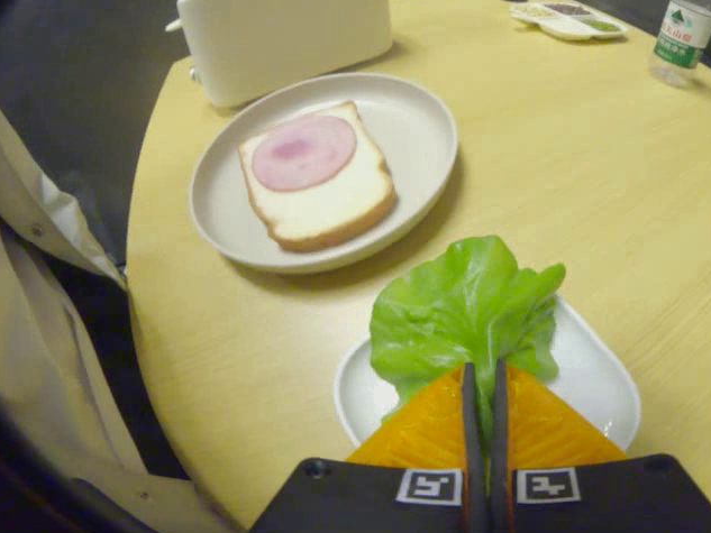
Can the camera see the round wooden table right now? Yes.
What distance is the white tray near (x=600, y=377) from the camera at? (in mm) Approximately 146 millimeters.
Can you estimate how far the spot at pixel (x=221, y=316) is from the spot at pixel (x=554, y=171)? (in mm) Approximately 269 millimeters.
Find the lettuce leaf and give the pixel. (x=461, y=311)
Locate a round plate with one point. (x=420, y=137)
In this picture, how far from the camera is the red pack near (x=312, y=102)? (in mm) No red pack in view, so I can't say.
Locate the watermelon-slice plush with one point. I can't spot any watermelon-slice plush.
